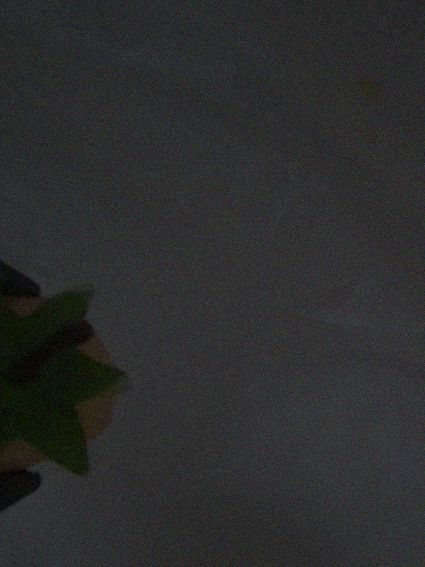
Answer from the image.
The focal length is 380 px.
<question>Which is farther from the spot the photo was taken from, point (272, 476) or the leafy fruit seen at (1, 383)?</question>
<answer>Point (272, 476)</answer>
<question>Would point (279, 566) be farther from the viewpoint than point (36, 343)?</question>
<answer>Yes</answer>
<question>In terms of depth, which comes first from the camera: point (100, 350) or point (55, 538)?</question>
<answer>Point (100, 350)</answer>
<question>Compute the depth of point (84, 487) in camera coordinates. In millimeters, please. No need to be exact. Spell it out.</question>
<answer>One hundred sixty-seven millimetres</answer>
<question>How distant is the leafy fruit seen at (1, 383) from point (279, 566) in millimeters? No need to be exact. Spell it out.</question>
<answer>One hundred twenty-five millimetres</answer>
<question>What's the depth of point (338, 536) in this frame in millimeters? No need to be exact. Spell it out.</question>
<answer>One hundred thirty-five millimetres</answer>
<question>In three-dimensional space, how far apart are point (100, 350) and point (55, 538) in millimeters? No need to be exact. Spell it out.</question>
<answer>One hundred twelve millimetres</answer>
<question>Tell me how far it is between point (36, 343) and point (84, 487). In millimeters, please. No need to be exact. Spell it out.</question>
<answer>One hundred twenty-seven millimetres</answer>
